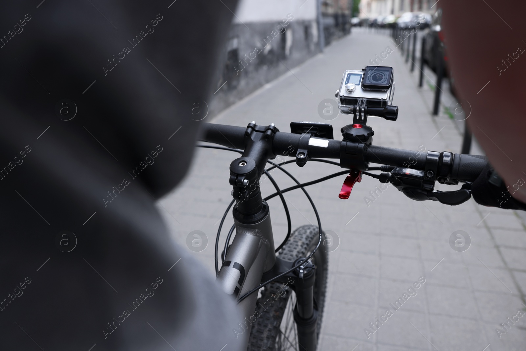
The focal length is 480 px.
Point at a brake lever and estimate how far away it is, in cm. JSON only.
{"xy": [441, 194], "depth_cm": 58.7}
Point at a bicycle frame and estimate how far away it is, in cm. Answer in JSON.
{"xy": [248, 266], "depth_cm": 66.2}
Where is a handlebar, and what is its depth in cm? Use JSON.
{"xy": [354, 152], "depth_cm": 61.0}
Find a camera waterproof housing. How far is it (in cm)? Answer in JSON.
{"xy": [368, 93], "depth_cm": 60.7}
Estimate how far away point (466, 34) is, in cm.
29.8
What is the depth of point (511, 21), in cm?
27.9
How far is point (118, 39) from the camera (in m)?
0.319
